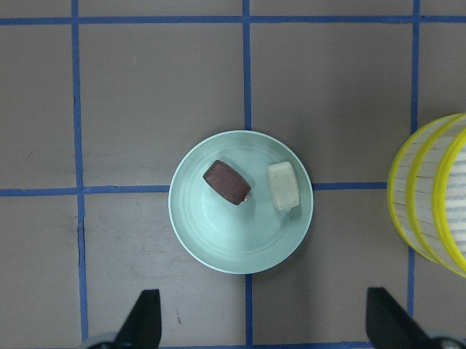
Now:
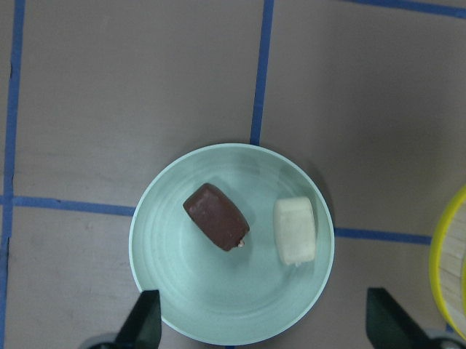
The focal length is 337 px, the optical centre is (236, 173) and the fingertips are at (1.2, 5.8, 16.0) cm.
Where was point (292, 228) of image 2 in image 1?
[279, 183]
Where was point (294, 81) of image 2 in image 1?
[271, 83]
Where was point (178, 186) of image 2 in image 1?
[198, 166]
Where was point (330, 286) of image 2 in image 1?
[316, 226]
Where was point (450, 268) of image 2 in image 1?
[399, 200]
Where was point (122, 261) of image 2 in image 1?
[164, 225]
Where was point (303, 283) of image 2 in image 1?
[295, 225]
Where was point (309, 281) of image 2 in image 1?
[299, 222]
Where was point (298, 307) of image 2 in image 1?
[293, 242]
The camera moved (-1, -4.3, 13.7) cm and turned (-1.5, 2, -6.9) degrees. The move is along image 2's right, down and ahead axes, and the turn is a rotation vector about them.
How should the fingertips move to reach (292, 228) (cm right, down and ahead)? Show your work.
Same point in image 1: (279, 183)
Lens distortion: small
Without the rotation = (279, 183) rotated by (1.5, -2, 6.9) degrees = (266, 179)
Shift in y = 179 − 228 = -49 px
Pixels from centre = 179 − 173 = 6 px
Depth = (focal length × move down − pixels from centre × move ahead) ÷ shift = (337 × (-4.3) − 6 × 13.7) ÷ (-49) = (-1449.1 − 82.2) ÷ (-49) = -1531.3 ÷ (-49) = 31.3 cm
Right of the camera = (x − centre x) × depth ÷ focal length = (292 − 236) × 31.3 ÷ 337 = 5.2 cm
Down from the camera = (y − centre y) × depth ÷ focal length = (228 − 173) × 31.3 ÷ 337 = 5.1 cm
From the fingertips = (right, down, depth) − fingertips = (5.2, 5.1, 31.3) − (1.2, 5.8, 16.0) = (4.0, -0.7, 15.3) cm
If I closed now, would that point be between the fingertips? no
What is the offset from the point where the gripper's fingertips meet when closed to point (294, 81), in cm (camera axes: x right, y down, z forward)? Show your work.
Same point in image 1: (271, 83)
Lens distortion: small
Without the rotation = (271, 83) rotated by (1.5, -2, 6.9) degrees = (270, 78)
Shift in x = 270 − 294 = -24 px
Pixels from centre = 270 − 236 = 34 px
Depth = (focal length × move right − pixels from centre × move ahead) ÷ shift = (337 × (-1) − 34 × 13.7) ÷ (-24) = (-337 − 465.8) ÷ (-24) = -802.8 ÷ (-24) = 33.4 cm
Right of the camera = (x − centre x) × depth ÷ focal length = (294 − 236) × 33.4 ÷ 337 = 5.7 cm
Down from the camera = (y − centre y) × depth ÷ focal length = (81 − 173) × 33.4 ÷ 337 = -9.1 cm
From the fingertips = (right, down, depth) − fingertips = (5.7, -9.1, 33.4) − (1.2, 5.8, 16.0) = (4.5, -14.9, 17.4) cm
If I closed now, would that point be between the fingertips? no
